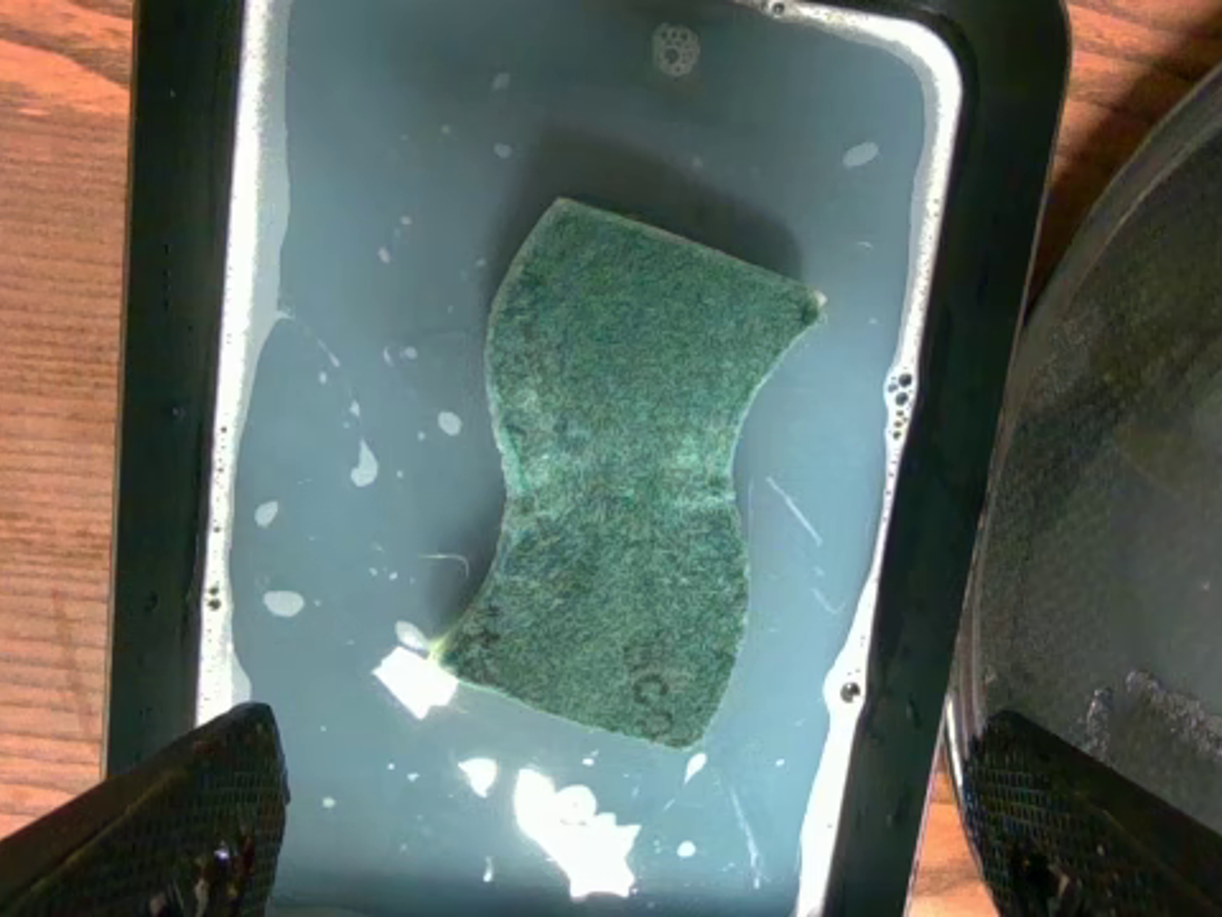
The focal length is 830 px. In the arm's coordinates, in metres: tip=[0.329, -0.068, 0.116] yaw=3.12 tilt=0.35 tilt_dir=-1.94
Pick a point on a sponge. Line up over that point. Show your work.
Sponge: at (622, 485)
Where the gripper would land: (570, 551)
Error right in the image ≈ 0.013 m
Error up in the image ≈ 0.016 m
Image right, in the arm's axes = (cos(yaw), sin(yaw)) = (cos(3.12), sin(3.12)) = (-1.000, 0.022)
Image up, in the arm's axes = (-sin(yaw), cos(yaw)) = (-0.022, -1.000)
Move = error right * image right + error up * image up = 0.013 * (-1.000, 0.022) + 0.016 * (-0.022, -1.000) = (-0.013, -0.016) m
Goal = tip + move = (0.329, -0.068) + (-0.013, -0.016) = (0.316, -0.084) m
Length of the move = sqrt((-0.013)^2 + (-0.016)^2) = 0.021 m
Lined up already (within 0.02 m)? 0.021 >= 0.02, so no
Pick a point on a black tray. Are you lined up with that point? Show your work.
Black tray: at (999, 77)
Where the gripper would land: (570, 551)
Error right in the image ≈ 0.103 m
Error up in the image ≈ 0.112 m
Image right, in the arm's axes = (cos(yaw), sin(yaw)) = (cos(3.12), sin(3.12)) = (-1.000, 0.022)
Image up, in the arm's axes = (-sin(yaw), cos(yaw)) = (-0.022, -1.000)
Move = error right * image right + error up * image up = 0.103 * (-1.000, 0.022) + 0.112 * (-0.022, -1.000) = (-0.105, -0.110) m
Goal = tip + move = (0.329, -0.068) + (-0.105, -0.110) = (0.224, -0.178) m
Length of the move = sqrt((-0.105)^2 + (-0.110)^2) = 0.152 m
Lined up (within 0.02 m)? 0.152 >= 0.02, so no
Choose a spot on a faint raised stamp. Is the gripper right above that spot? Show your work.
Faint raised stamp: at (1179, 724)
Where the gripper would land: (570, 551)
Error right in the image ≈ 0.182 m
Error up in the image ≈ -0.062 m
Image right, in the arm's axes = (cos(yaw), sin(yaw)) = (cos(3.12), sin(3.12)) = (-1.000, 0.022)
Image up, in the arm's axes = (-sin(yaw), cos(yaw)) = (-0.022, -1.000)
Move = error right * image right + error up * image up = 0.182 * (-1.000, 0.022) + (-0.062) * (-0.022, -1.000) = (-0.181, 0.066) m
Goal = tip + move = (0.329, -0.068) + (-0.181, 0.066) = (0.148, -0.002) m
Length of the move = sqrt((-0.181)^2 + 0.066^2) = 0.193 m
Lined up (within 0.02 m)? 0.193 >= 0.02, so no
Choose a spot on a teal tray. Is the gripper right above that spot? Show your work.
Teal tray: at (176, 383)
Where the gripper would land: (570, 551)
Error right in the image ≈ -0.087 m
Error up in the image ≈ 0.039 m
Image right, in the arm's axes = (cos(yaw), sin(yaw)) = (cos(3.12), sin(3.12)) = (-1.000, 0.022)
Image up, in the arm's axes = (-sin(yaw), cos(yaw)) = (-0.022, -1.000)
Move = error right * image right + error up * image up = -0.087 * (-1.000, 0.022) + 0.039 * (-0.022, -1.000) = (0.086, -0.041) m
Goal = tip + move = (0.329, -0.068) + (0.086, -0.041) = (0.415, -0.109) m
Length of the move = sqrt(0.086^2 + (-0.041)^2) = 0.095 m
Lined up (within 0.02 m)? 0.095 >= 0.02, so no
